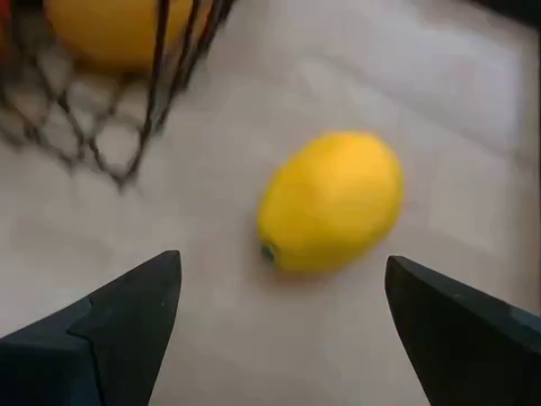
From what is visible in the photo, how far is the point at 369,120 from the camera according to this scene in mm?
209

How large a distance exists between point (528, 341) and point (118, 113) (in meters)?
0.178

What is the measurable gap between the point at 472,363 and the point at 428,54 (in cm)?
22.4

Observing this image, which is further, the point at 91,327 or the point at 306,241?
the point at 306,241

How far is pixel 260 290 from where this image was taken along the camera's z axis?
0.508 ft

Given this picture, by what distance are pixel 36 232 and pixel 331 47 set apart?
0.630ft

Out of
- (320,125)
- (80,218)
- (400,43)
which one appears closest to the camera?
(80,218)

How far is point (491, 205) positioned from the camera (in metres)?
0.199

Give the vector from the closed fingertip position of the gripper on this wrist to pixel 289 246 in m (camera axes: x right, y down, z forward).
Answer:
(0.001, -0.004, 0.022)

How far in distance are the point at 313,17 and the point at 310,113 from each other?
8.0 centimetres

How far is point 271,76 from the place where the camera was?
0.685ft

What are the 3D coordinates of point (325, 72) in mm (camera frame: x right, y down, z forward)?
(32, -77, 218)

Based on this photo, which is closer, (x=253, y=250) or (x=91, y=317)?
(x=91, y=317)

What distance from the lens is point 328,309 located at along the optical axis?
0.515ft

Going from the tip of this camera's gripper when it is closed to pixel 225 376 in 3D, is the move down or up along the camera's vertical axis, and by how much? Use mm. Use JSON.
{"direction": "down", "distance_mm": 46}

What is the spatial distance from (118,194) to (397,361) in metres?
0.139

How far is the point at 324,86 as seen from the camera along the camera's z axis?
0.702 ft

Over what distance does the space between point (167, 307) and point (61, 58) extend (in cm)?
16.2

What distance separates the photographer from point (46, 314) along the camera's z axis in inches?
5.27

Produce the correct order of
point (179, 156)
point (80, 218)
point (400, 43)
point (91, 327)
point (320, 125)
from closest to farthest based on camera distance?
point (91, 327)
point (80, 218)
point (179, 156)
point (320, 125)
point (400, 43)

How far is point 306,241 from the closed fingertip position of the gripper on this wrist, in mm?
22

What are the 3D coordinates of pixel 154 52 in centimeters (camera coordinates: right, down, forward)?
(-5.4, -7.0, 16.8)

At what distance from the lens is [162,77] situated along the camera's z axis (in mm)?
192

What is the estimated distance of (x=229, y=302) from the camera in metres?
0.150

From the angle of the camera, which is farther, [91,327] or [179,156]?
[179,156]

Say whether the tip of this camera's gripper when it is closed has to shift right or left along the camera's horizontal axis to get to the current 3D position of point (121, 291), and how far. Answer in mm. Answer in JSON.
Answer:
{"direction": "left", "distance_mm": 37}

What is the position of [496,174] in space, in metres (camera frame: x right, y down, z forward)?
(0.126, -0.016, 0.210)
